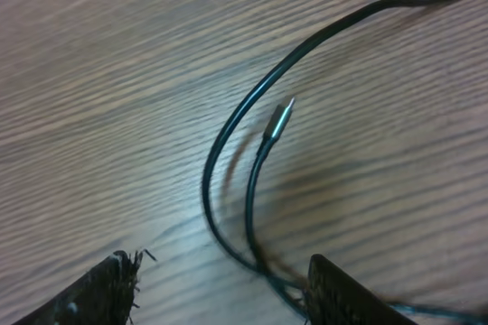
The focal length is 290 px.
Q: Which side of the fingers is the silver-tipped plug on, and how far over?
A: 36 millimetres right
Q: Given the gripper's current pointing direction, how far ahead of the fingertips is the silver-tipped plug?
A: ~112 millimetres
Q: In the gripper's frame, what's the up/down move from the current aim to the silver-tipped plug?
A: 21 millimetres up
